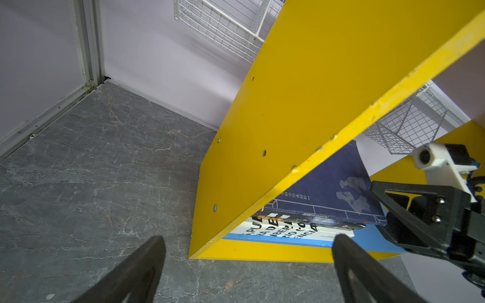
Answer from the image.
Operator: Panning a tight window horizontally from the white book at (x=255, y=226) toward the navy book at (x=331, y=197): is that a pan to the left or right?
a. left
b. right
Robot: b. right
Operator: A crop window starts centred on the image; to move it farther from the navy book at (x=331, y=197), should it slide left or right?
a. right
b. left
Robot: b. left
